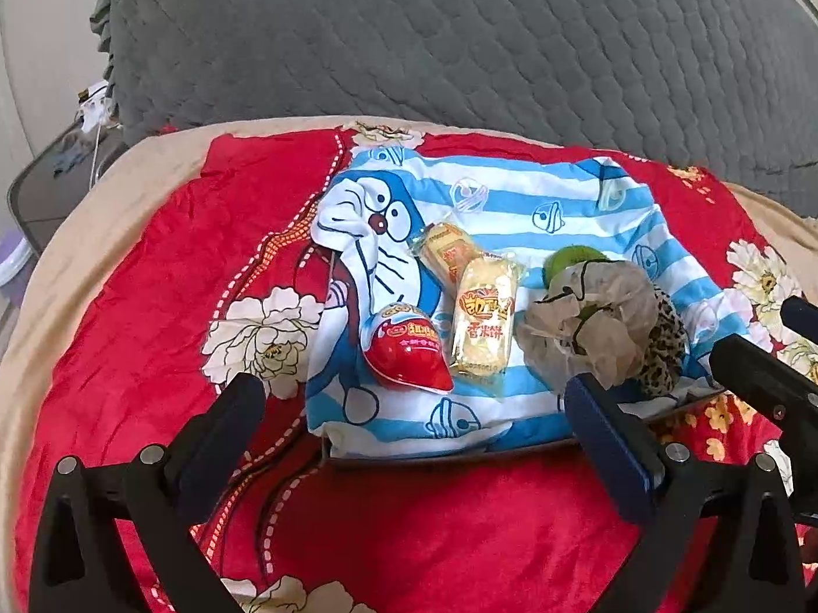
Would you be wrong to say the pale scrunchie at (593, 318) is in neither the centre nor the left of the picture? no
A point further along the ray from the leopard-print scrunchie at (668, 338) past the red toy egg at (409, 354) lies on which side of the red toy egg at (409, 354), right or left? left
